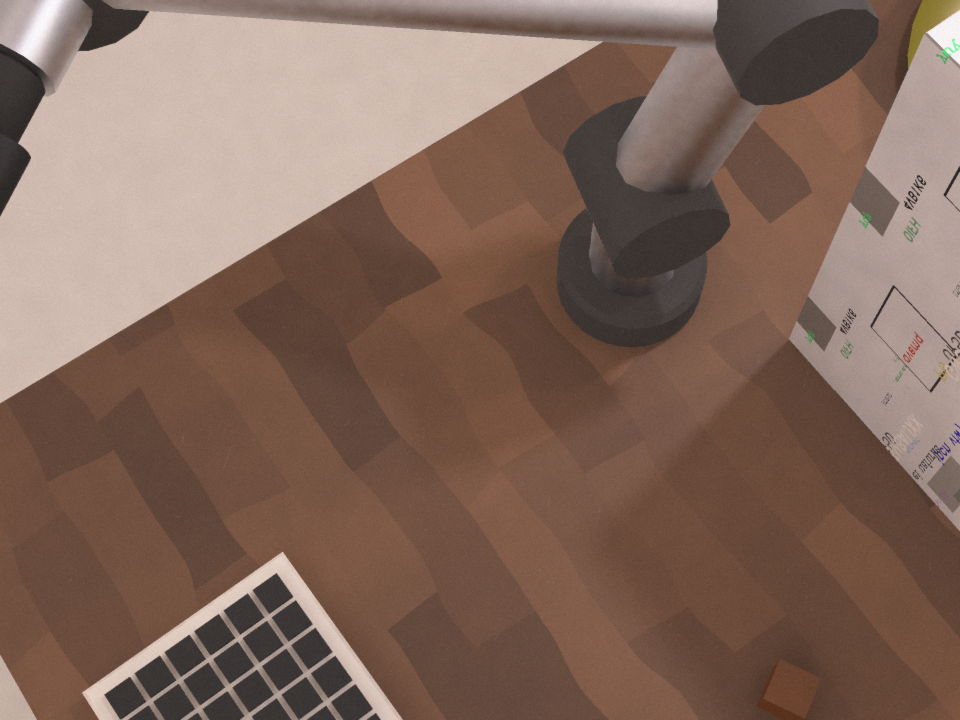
Relative to the camera, the cube near (788, 691) sits at a depth of 0.793 m.
The point at (27, 500) sits 0.864 m from the camera.
Looking at the point at (183, 233) and the point at (457, 679), the one further back is the point at (183, 233).
Seen from the camera, the point at (946, 130) lies at a depth of 0.635 m.
The point at (167, 667) appears at a camera distance of 0.808 m.
The point at (496, 487) appears at a camera distance of 0.863 m.
